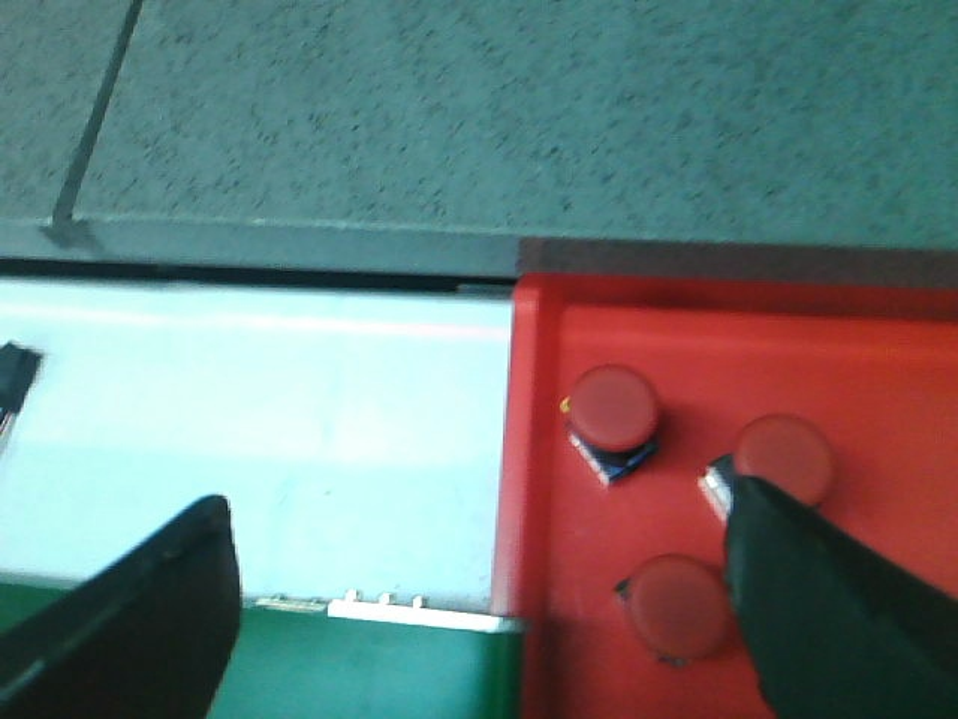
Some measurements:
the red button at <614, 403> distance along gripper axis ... 0.18 metres.
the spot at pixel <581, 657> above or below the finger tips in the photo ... Below.
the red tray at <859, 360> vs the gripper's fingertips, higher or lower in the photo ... Higher.
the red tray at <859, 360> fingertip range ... 0.32 metres.
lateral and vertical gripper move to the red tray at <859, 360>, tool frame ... Right: 0.19 metres; down: 0.07 metres.
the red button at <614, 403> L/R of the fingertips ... Right.
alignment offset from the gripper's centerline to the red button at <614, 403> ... Right: 0.05 metres; down: 0.06 metres.
